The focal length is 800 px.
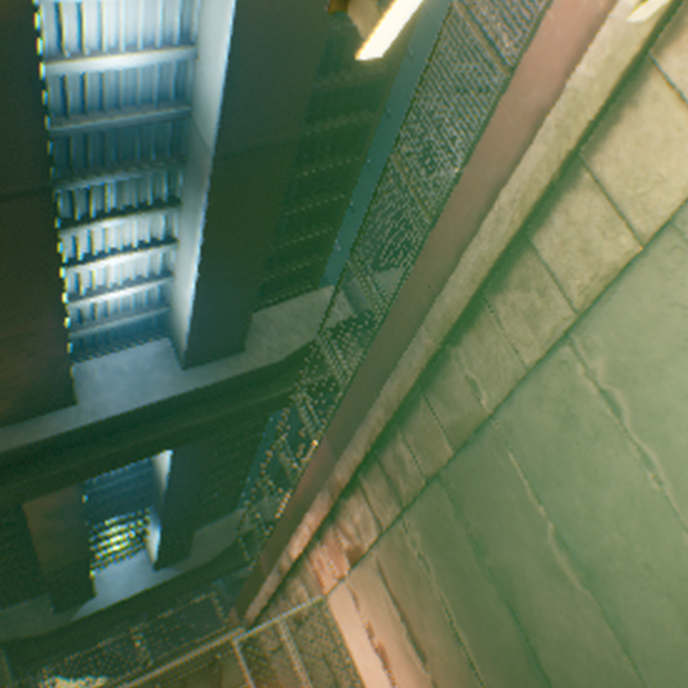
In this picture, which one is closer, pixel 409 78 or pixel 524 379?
pixel 524 379

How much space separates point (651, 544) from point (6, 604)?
45983mm

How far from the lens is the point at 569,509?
348 inches

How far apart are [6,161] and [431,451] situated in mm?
9884

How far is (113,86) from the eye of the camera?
55.9 ft

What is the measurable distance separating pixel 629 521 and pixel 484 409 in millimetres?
2351

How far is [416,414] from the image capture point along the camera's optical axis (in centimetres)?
1142

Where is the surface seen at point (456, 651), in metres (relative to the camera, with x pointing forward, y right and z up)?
(12.66, 1.81, -4.73)

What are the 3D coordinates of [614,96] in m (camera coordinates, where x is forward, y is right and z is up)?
(6.31, 2.25, 2.06)

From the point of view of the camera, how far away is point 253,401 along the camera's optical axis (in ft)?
92.9

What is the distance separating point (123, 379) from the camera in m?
26.1

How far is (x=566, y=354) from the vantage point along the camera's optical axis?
8050 millimetres

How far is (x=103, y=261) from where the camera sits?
21.8 meters

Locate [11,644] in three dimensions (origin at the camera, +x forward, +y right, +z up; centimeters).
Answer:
(4701, -1783, -1617)

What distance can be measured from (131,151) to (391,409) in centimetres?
1074

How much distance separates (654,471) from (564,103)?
3.52 metres

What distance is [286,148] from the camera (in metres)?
18.7

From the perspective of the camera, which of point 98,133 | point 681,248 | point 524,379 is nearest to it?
point 681,248

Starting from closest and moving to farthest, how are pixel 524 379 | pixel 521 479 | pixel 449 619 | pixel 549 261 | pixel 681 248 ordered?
pixel 681 248 < pixel 549 261 < pixel 524 379 < pixel 521 479 < pixel 449 619

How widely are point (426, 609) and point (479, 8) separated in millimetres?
9407

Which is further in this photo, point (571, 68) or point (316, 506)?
point (316, 506)

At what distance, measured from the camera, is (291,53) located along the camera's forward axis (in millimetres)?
15996

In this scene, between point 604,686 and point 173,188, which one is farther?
point 173,188
